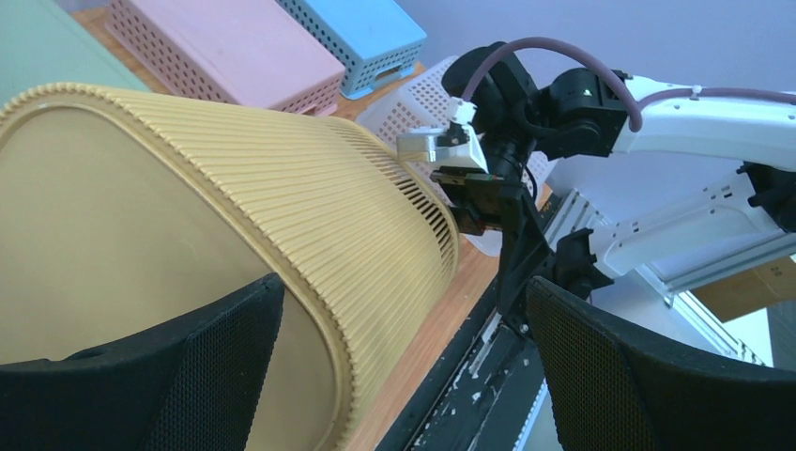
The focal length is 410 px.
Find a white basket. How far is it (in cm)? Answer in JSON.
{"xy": [410, 108], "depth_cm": 63.3}
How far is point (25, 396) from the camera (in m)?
0.050
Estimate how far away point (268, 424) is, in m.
0.167
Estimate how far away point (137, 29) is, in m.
0.536
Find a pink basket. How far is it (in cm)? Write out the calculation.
Pixel: (227, 51)
Opposite edges: (109, 31), (342, 64)
Size in the image = √((342 - 109)² + (64 - 31)²) = 235 px
Real size ≈ 32.6 cm
Depth = focal length × real size / size in the image = 410 × 32.6 / 235 = 56.9 cm
